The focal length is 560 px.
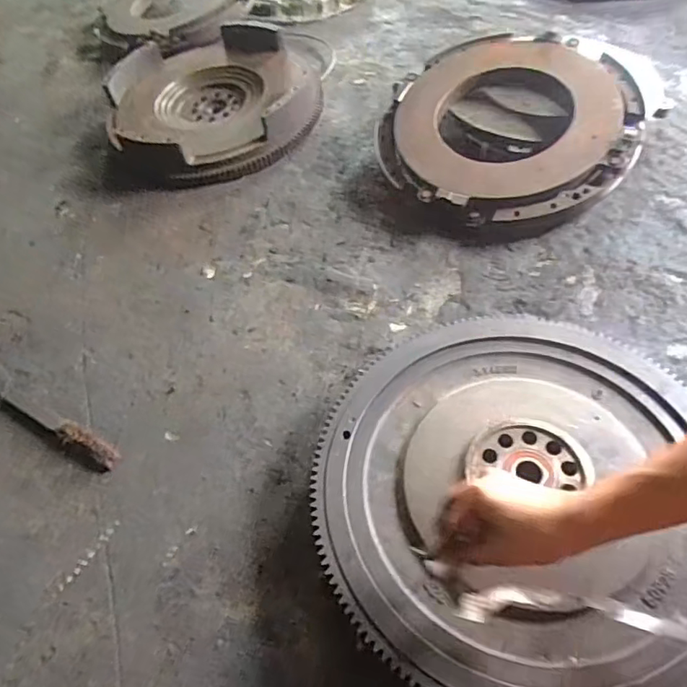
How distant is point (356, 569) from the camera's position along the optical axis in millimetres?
586

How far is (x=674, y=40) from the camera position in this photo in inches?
50.23

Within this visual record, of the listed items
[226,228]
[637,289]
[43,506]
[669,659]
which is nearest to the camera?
[669,659]

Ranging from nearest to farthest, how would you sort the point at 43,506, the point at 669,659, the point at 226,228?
the point at 669,659, the point at 43,506, the point at 226,228

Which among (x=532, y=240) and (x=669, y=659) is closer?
(x=669, y=659)

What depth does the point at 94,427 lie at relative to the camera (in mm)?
780

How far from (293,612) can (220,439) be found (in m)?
0.247

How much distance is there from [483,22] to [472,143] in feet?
1.865

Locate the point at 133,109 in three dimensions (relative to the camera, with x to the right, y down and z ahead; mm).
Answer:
(-458, -511, 1217)

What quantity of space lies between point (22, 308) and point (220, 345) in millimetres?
368

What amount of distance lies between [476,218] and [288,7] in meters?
1.004

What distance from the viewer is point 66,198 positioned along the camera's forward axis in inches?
43.86

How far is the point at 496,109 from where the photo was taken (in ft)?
3.471

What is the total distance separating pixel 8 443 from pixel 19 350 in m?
0.174

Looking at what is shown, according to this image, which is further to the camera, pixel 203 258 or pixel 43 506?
pixel 203 258

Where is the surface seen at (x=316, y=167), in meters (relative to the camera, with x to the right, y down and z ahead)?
(-0.055, -0.355, 1.126)

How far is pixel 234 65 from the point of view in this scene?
1.276m

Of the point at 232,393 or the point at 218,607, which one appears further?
the point at 232,393

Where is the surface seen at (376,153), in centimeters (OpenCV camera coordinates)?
(6.4, -36.8, 108.1)

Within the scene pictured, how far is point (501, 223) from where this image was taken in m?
0.934

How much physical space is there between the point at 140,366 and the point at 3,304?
306 millimetres

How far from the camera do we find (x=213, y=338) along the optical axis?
2.884 ft

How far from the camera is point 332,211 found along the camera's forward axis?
40.82 inches
